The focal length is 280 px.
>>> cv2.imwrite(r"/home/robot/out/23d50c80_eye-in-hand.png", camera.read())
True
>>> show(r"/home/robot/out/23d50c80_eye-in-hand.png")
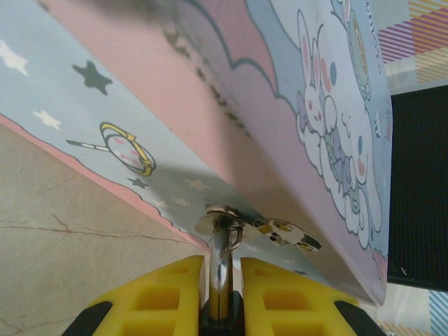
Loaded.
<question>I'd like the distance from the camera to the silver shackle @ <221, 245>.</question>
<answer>Depth: 78 millimetres.</answer>
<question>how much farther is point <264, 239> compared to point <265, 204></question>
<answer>23 millimetres.</answer>
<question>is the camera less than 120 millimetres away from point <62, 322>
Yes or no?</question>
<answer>Yes</answer>
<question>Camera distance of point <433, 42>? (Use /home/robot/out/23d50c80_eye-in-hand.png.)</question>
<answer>498 millimetres.</answer>
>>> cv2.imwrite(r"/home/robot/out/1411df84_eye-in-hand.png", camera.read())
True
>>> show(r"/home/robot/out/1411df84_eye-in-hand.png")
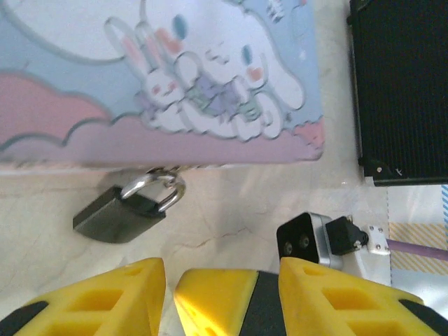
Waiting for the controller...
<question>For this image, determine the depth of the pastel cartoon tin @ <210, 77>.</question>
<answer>Estimated at 99 millimetres.</answer>
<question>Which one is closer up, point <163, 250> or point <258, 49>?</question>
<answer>I'd say point <258, 49>.</answer>
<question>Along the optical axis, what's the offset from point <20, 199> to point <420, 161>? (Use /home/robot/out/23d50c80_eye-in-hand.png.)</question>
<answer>Just about 322 millimetres.</answer>
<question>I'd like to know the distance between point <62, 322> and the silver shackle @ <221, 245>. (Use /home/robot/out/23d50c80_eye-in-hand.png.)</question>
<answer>Straight line: 58 millimetres.</answer>
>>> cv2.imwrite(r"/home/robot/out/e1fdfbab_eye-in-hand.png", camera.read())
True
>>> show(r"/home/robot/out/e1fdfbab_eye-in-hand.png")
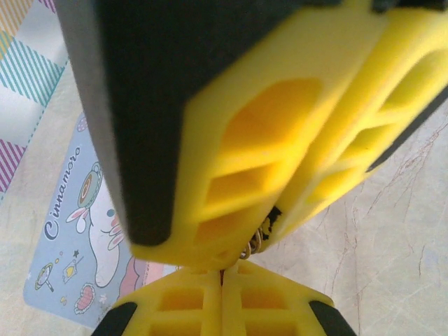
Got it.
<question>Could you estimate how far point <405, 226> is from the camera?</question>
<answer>Looks like 166 millimetres.</answer>
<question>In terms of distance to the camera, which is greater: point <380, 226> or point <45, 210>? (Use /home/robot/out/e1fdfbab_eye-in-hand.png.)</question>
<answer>Point <45, 210>, it's more distant.</answer>
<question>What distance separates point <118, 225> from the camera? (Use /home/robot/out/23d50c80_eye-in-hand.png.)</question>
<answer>Looks like 104 millimetres.</answer>
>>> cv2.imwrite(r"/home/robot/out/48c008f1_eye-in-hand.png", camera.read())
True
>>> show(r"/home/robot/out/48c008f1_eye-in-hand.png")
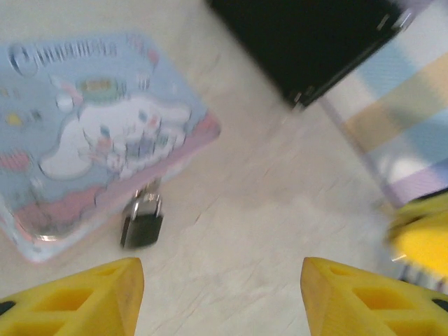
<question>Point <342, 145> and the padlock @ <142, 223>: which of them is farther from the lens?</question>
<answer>I think point <342, 145>.</answer>
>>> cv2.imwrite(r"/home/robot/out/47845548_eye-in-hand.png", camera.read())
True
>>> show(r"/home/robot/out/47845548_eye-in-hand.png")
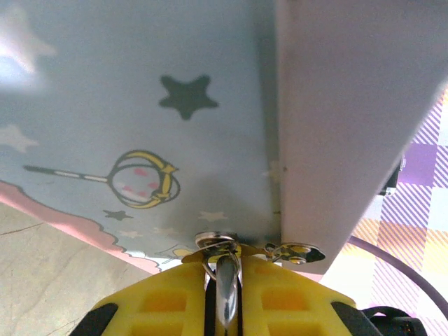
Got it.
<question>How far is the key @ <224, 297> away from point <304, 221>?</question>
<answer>Straight line: 27 millimetres.</answer>
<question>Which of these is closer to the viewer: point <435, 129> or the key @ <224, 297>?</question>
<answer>The nearer one is the key @ <224, 297>.</answer>
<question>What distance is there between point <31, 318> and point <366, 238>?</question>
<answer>Approximately 637 millimetres.</answer>
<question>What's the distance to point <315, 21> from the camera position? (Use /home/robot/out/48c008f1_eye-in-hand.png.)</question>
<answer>Roughly 417 millimetres from the viewpoint.</answer>
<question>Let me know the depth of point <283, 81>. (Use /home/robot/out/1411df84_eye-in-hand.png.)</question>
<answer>Roughly 134 millimetres.</answer>
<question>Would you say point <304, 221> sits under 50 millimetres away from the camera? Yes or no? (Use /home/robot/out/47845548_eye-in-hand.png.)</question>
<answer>No</answer>
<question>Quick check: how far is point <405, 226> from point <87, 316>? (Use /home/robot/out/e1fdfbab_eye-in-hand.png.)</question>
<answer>My estimate is 205 millimetres.</answer>
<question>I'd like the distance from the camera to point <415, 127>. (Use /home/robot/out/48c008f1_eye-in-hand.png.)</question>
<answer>Roughly 562 millimetres.</answer>
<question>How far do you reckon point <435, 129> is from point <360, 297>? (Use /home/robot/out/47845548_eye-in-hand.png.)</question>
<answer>That's roughly 393 millimetres.</answer>
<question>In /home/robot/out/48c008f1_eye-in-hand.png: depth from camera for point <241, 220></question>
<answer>Around 320 millimetres.</answer>
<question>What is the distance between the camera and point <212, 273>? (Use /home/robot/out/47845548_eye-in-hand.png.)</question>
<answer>I'd say 75 millimetres.</answer>
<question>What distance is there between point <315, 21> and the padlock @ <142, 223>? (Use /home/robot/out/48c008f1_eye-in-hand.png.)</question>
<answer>Estimated: 393 millimetres.</answer>
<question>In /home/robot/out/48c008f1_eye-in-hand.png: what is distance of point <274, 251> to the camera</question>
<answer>Maybe 324 millimetres.</answer>
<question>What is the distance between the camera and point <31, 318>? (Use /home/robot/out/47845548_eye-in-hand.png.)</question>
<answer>I'd say 102 millimetres.</answer>
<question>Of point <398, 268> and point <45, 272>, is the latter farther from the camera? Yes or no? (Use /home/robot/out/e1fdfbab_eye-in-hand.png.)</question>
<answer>Yes</answer>
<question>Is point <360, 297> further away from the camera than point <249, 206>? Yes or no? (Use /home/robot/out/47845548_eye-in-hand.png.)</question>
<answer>Yes</answer>
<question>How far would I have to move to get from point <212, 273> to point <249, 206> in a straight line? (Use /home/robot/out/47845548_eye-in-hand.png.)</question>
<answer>That's roughly 23 millimetres.</answer>
